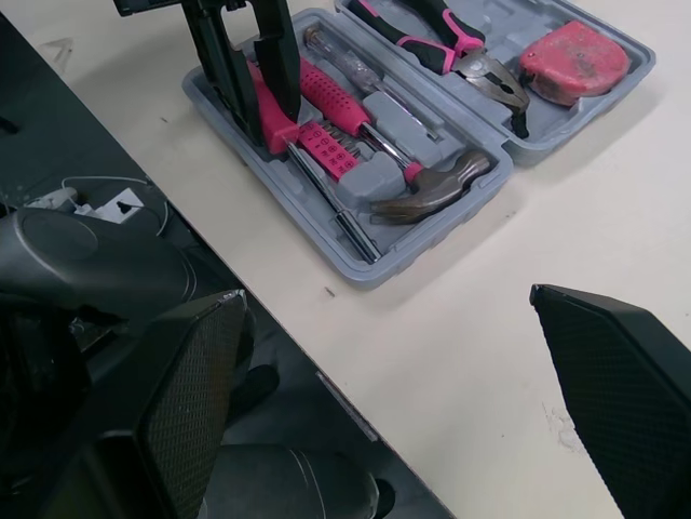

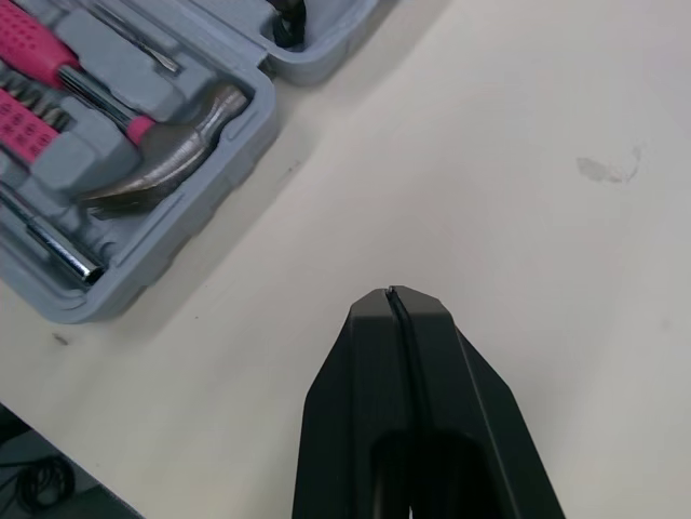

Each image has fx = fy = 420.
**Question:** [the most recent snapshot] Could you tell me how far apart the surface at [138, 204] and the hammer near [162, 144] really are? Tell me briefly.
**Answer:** Somewhere around 1.0 inches.

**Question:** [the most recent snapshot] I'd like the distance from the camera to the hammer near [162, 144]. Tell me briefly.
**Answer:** It's roughly 6.7 inches from the lens.

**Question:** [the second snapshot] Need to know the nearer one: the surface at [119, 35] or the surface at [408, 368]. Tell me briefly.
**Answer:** The surface at [408, 368] is nearer.

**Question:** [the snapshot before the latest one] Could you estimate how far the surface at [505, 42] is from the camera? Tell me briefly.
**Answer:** About 11.8 inches.

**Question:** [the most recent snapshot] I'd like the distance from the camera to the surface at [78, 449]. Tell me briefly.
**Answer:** The camera is 6.2 inches from the surface at [78, 449].

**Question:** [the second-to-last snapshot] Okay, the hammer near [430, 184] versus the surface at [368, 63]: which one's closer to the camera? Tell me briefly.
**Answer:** The hammer near [430, 184] is closer to the camera.

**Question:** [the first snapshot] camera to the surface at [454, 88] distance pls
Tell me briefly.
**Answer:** Close to 11.1 inches.

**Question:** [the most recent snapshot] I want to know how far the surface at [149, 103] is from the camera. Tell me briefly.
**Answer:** 6.9 inches from the camera.

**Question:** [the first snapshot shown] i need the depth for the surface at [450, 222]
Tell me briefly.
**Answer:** Approximately 9.3 inches.

